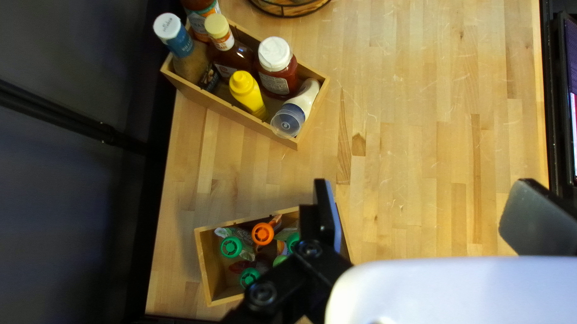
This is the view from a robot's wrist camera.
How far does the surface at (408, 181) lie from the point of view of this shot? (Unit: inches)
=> 24.7 in
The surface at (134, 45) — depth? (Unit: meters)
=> 0.788 m
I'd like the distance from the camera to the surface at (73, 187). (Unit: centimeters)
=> 62.0 cm
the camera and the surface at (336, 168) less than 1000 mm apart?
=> yes
